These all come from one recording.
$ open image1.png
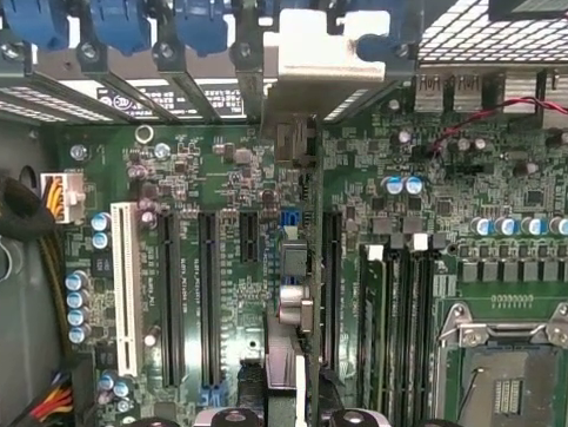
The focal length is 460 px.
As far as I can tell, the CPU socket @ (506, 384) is 10 inches from the camera.
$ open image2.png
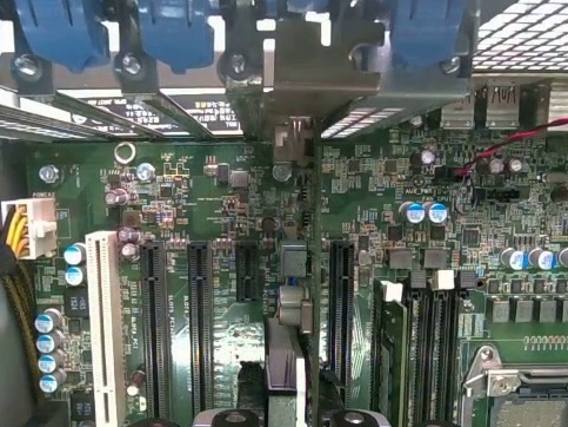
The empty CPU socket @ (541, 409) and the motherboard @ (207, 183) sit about 7 inches from each other.
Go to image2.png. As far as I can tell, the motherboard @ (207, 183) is 8 inches from the camera.
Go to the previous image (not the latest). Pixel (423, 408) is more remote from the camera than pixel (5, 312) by 2 inches.
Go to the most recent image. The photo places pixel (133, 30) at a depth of 3 inches.
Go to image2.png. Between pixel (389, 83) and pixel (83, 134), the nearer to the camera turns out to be pixel (389, 83).
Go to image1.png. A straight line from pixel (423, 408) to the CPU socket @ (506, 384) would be 2 inches long.
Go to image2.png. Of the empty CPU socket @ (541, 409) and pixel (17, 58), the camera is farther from the empty CPU socket @ (541, 409).
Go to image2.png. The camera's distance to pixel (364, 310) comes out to 8 inches.
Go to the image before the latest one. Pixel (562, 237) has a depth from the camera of 9 inches.
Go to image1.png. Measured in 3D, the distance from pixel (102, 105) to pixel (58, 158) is 3 inches.
